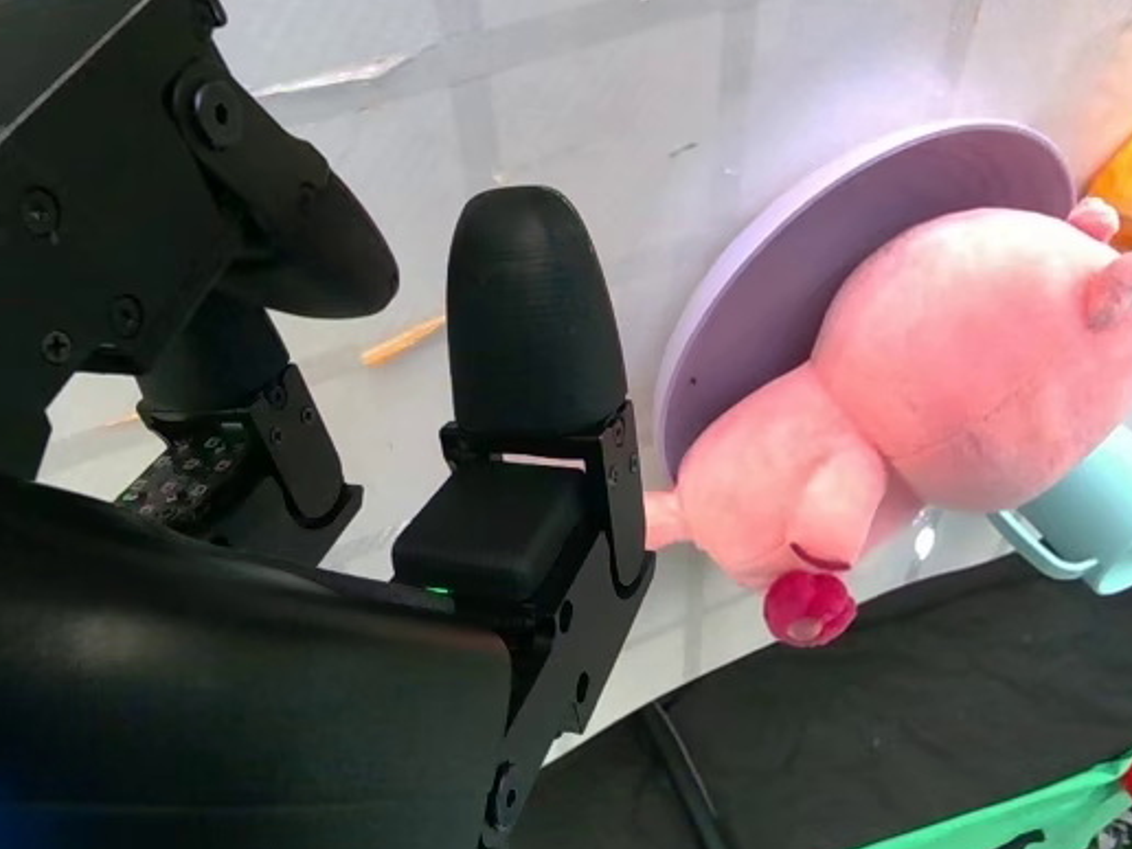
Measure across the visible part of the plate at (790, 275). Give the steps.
True size ≈ 15.4 cm
Edges: (658, 380), (1033, 131)
Size in pixels = √((1033 − 658)² + (380 − 131)²) = 450 px
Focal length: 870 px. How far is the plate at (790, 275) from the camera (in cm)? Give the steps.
Depth = focal length × true size / size in pixels = 870 × 15.4 / 450 = 29.8 cm
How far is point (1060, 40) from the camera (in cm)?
31.3
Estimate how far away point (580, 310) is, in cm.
12.5
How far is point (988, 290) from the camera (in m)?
0.28
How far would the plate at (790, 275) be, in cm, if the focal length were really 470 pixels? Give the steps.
Depth = focal length × true size / size in pixels = 470 × 15.4 / 450 = 16.1 cm
